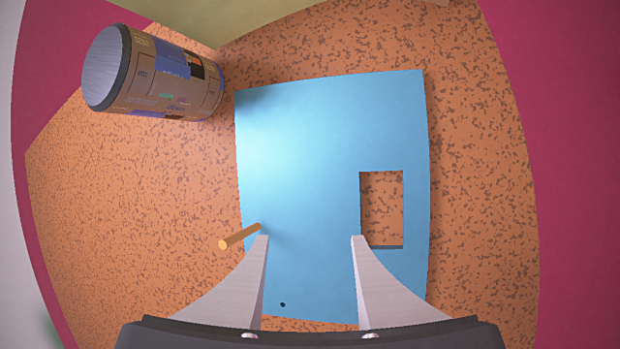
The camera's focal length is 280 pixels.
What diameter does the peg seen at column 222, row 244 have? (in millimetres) Approx. 7 mm
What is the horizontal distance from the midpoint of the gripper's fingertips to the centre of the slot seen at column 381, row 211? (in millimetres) Approx. 30 mm
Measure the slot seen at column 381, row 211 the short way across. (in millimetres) Approx. 34 mm
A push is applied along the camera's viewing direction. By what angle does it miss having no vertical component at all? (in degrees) Approx. 73°
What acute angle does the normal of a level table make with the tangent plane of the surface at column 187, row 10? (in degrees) Approx. 0°
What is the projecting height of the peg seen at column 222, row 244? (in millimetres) Approx. 56 mm
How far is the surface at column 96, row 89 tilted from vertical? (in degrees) Approx. 90°
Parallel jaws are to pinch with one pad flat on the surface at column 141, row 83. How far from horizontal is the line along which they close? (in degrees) Approx. 0°
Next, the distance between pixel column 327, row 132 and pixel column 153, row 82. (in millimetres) Approx. 137 mm
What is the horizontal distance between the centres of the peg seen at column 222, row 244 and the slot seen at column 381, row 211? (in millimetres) Approx. 108 mm
